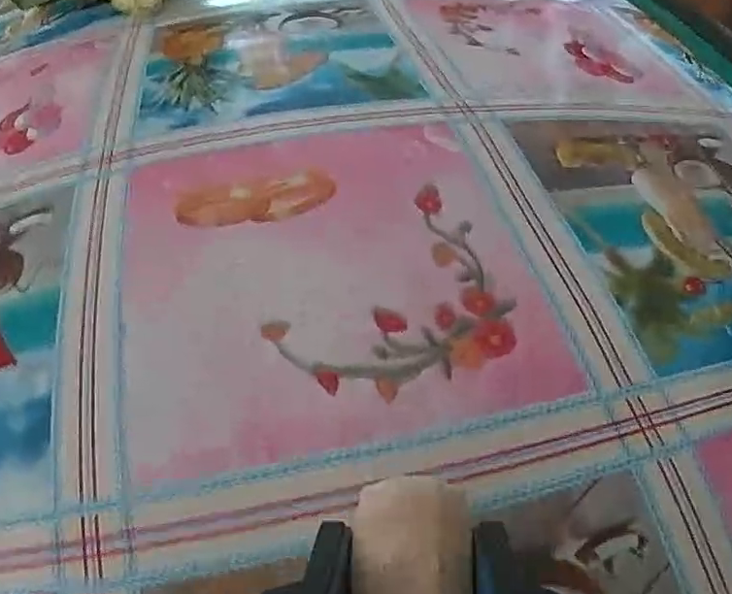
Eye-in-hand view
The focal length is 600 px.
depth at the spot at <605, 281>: 17.5 cm
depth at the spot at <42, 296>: 16.7 cm
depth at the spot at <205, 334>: 15.8 cm
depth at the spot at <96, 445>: 13.6 cm
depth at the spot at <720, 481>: 13.0 cm
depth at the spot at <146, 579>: 11.4 cm
